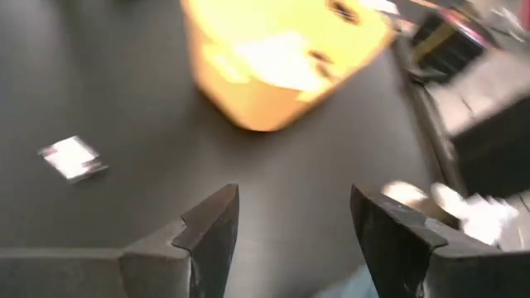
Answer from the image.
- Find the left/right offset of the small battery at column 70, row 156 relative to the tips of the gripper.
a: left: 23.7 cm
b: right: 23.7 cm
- a
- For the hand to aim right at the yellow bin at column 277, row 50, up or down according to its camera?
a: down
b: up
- b
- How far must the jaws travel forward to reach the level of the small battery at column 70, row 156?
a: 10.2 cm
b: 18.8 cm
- b
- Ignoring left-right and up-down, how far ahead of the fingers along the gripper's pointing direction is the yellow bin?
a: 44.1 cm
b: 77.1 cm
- a
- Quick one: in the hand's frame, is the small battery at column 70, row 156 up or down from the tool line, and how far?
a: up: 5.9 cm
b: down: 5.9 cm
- b
